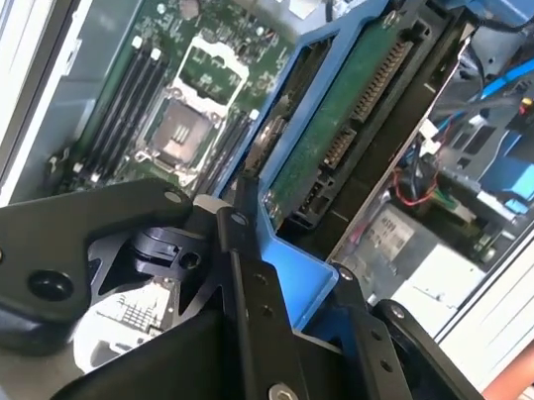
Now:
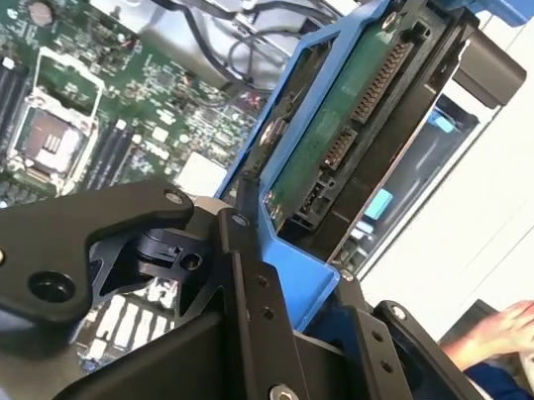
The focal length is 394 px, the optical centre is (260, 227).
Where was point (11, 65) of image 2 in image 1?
[157, 56]
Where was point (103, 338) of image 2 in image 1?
hidden
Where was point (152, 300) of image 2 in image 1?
hidden
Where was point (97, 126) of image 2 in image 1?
[226, 117]
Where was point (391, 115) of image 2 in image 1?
moved
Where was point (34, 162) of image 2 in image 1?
[160, 153]
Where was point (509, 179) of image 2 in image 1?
out of view
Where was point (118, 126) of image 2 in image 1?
[251, 116]
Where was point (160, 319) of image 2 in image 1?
hidden
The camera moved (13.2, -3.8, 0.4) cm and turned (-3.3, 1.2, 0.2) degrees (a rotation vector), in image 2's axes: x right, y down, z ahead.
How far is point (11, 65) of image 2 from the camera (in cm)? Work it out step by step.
Match in image 1: (157, 56)
Lens distortion: small
Without the rotation = (157, 56) rotated by (3.3, -1.2, -0.2) degrees = (145, 28)
Parallax in x = 145 - 11 = 134 px
Pixels from centre = 145 - 260 = -115 px
Depth = (focal length * move right - pixels from centre * move ahead) / parallax = (394 * 13.2 - (-115) * 0.4) / 134 = (5200.8 - (-46)) / 134 = 5246.8 / 134 = 39.2 cm
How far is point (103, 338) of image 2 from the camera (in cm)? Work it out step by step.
Match in image 1: hidden, so can't triangulate
Depth by eye ≈ 45.7 cm
